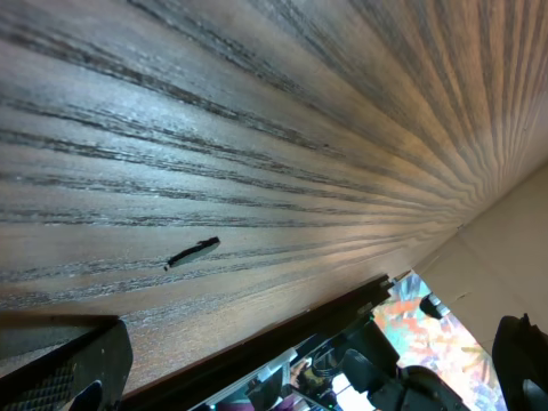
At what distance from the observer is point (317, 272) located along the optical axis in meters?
0.206

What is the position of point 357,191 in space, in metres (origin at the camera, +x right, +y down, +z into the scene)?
(0.030, -0.005, 0.128)

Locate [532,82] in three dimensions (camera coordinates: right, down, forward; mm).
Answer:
(109, -52, 145)

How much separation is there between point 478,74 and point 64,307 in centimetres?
12.1

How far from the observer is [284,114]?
2.62 inches

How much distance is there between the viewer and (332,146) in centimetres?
8.8

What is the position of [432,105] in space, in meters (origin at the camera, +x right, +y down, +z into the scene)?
(0.045, -0.029, 0.102)

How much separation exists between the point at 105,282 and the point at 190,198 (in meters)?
0.027

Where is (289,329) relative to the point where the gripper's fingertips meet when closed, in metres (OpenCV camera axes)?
(0.005, 0.065, 0.202)

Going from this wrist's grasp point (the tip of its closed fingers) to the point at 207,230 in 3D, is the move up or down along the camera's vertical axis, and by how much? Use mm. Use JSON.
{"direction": "up", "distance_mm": 28}

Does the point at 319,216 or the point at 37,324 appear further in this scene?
the point at 319,216

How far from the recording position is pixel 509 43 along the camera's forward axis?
9.7cm

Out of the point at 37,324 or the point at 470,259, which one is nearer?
the point at 37,324

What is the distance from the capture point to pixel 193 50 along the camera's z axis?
46mm

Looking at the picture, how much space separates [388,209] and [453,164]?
0.044 metres

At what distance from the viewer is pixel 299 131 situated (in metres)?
0.074

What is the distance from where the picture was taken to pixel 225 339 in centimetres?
20.8

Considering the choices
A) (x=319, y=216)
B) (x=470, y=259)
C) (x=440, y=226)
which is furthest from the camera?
(x=470, y=259)

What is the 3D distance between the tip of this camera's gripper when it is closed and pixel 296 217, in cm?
3.5

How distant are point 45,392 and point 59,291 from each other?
0.059 ft

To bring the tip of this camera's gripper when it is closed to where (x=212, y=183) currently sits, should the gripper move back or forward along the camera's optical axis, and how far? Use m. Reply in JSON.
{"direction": "back", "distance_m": 0.023}

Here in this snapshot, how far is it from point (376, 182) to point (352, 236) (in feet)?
0.196

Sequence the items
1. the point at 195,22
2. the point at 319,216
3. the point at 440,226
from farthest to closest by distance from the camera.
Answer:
the point at 440,226 > the point at 319,216 > the point at 195,22

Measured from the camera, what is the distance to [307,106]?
0.068 metres

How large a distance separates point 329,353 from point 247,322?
0.230 metres

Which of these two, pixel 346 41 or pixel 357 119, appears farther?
pixel 357 119

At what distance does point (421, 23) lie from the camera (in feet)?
0.219
